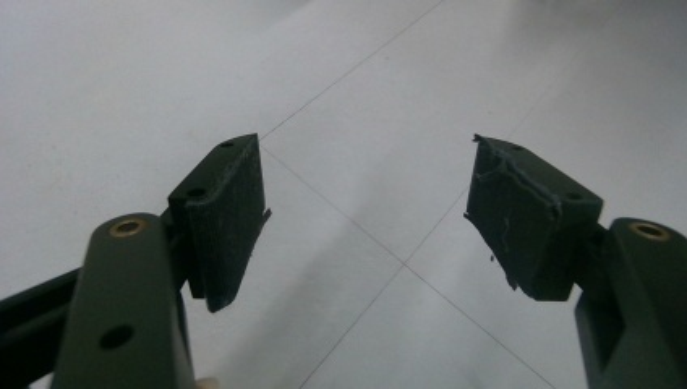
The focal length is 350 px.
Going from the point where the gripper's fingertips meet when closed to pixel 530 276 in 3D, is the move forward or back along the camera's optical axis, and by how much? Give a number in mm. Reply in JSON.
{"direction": "back", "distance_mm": 26}

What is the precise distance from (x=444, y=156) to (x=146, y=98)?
0.523 feet

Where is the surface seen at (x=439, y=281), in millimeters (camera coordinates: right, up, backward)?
(40, -35, -144)

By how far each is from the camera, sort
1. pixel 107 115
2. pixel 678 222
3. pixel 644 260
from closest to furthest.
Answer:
pixel 644 260 → pixel 678 222 → pixel 107 115

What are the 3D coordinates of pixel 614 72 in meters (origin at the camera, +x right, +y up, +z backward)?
(0.161, 0.073, -0.207)

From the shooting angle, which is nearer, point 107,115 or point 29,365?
point 29,365

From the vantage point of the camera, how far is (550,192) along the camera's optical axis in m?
0.076

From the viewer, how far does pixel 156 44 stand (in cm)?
20.8

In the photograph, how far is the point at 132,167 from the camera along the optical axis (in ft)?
0.545

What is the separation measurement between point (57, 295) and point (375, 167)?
12.8 cm

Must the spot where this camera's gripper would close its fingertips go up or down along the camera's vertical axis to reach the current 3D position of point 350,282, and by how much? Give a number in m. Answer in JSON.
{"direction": "down", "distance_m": 0.040}

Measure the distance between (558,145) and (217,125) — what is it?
0.572 ft

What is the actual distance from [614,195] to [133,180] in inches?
8.92

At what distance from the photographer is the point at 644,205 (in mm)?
164

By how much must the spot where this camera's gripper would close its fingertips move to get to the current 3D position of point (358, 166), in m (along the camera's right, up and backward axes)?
(0.003, 0.009, -0.062)

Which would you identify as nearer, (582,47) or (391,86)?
(391,86)

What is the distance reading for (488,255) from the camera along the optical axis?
150 millimetres

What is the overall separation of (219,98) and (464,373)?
17.2 centimetres

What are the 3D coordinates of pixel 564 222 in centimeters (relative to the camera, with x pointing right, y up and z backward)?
(4.7, -0.6, -7.4)

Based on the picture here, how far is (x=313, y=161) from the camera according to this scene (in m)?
0.171

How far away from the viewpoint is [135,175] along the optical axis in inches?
6.45

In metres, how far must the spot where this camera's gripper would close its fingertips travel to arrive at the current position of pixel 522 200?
0.045

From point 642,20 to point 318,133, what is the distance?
0.234 meters

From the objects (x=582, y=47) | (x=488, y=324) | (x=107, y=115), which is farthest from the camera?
(x=582, y=47)

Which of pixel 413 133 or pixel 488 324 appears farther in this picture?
pixel 413 133

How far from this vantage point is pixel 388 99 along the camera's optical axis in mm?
191

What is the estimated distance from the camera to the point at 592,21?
0.230 metres
